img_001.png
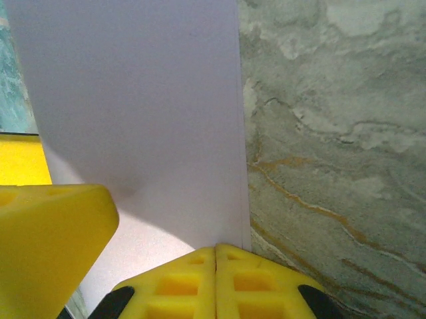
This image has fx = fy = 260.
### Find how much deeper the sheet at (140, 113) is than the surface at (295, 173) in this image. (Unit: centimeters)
3.0 centimetres

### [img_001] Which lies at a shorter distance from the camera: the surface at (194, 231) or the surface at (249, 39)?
the surface at (249, 39)

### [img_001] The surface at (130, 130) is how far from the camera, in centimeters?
10.3 centimetres

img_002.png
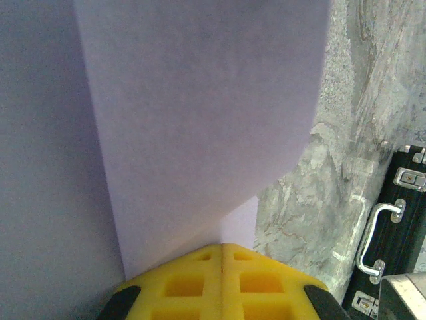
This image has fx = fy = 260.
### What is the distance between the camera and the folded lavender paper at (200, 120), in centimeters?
6.9 centimetres

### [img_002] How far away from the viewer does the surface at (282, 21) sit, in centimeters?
8.5 centimetres

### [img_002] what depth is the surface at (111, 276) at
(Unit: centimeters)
6.3 centimetres

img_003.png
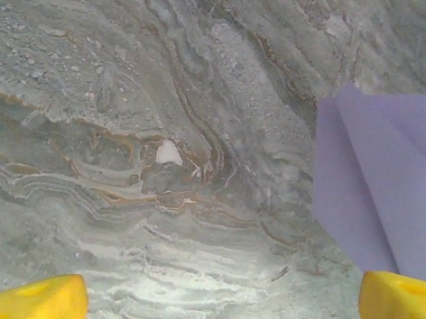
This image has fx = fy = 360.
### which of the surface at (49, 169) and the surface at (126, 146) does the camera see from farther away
the surface at (126, 146)

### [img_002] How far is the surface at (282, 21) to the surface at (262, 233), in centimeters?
8.7 centimetres

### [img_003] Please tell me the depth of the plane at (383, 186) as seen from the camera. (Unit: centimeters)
25.0 centimetres

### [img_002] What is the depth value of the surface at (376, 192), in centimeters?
36.9 centimetres

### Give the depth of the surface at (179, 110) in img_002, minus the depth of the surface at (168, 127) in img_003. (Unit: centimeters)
-19.3 centimetres

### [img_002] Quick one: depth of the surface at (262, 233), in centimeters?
12.1 centimetres

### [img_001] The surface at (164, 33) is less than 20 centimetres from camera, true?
yes

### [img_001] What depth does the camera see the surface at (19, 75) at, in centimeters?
22.2 centimetres

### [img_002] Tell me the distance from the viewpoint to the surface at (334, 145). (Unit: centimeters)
16.9 centimetres

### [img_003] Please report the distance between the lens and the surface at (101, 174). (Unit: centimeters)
22.1 centimetres

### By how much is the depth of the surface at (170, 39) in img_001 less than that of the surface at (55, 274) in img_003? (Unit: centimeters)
11.7 centimetres

